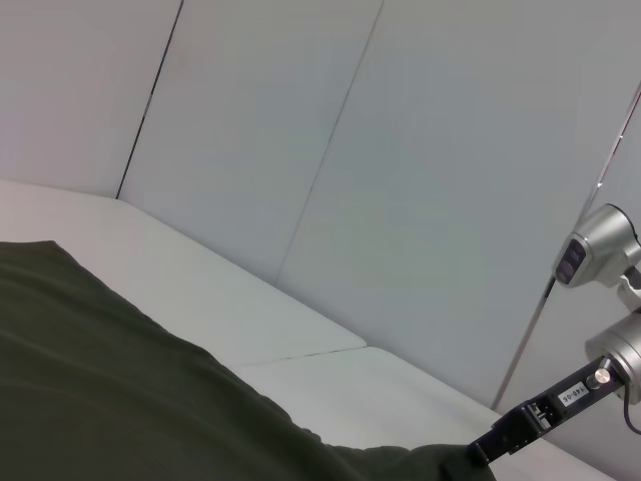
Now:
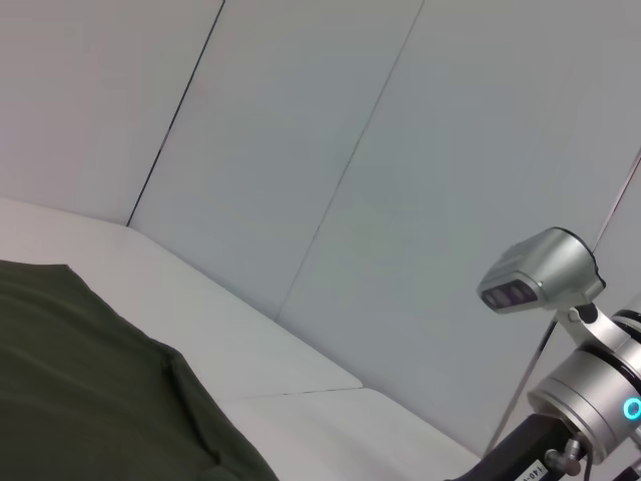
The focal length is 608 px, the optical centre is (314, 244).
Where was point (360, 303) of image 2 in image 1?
[358, 261]
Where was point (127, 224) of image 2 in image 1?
[116, 197]
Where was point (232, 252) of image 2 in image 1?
[226, 218]
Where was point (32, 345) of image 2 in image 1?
[21, 326]
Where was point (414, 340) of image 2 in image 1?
[415, 295]
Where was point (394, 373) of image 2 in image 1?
[397, 329]
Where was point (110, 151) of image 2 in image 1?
[92, 122]
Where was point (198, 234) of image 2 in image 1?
[190, 202]
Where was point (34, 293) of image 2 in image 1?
[21, 272]
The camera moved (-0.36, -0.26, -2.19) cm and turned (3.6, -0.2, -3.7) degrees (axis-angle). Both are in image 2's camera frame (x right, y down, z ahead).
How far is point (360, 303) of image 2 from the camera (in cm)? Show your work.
Match in image 1: (358, 261)
Lens distortion: small
With the camera's turn undone = (358, 261) rotated by (-3.6, 0.2, 3.7) degrees = (358, 302)
Shift in x = 358 − 360 = -2 px, too small to triangulate
Depth by eye ≈ 91.5 cm
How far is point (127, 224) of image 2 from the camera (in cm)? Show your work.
Match in image 1: (116, 197)
Lens distortion: small
With the camera's turn undone = (116, 197) rotated by (-3.6, 0.2, 3.7) degrees = (121, 223)
Shift in x = 121 − 127 = -6 px, too small to triangulate
Depth by eye ≈ 114.1 cm
